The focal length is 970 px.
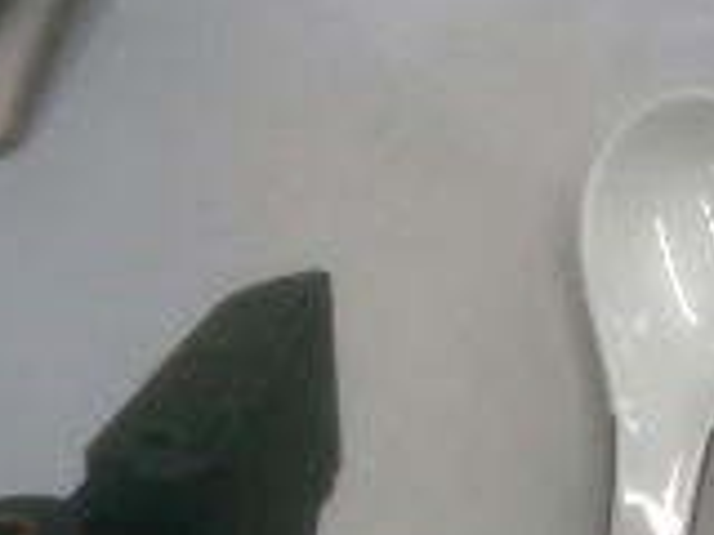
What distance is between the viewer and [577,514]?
0.581 ft

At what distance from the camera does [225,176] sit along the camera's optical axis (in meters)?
0.230

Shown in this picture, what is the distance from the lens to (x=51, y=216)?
0.235 meters

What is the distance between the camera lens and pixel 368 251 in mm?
212

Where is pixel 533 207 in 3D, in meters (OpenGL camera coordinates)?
(0.039, 0.013, -0.209)

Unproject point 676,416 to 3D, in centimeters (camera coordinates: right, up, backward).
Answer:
(5.8, -2.7, -16.9)

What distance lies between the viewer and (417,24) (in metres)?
0.238

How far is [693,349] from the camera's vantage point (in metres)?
0.175

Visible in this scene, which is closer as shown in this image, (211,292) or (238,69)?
(211,292)

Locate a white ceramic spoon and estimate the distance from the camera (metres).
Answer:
[684,242], 0.183 metres

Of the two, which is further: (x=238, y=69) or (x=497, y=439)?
(x=238, y=69)

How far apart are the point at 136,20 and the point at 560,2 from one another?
0.349 ft

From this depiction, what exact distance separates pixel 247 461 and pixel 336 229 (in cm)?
14.1

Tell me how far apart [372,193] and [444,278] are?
0.090 feet

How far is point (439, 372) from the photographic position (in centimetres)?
19.6

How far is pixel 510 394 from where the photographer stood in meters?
0.190

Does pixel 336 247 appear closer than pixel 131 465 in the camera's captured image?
No

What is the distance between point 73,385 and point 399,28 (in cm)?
11.0
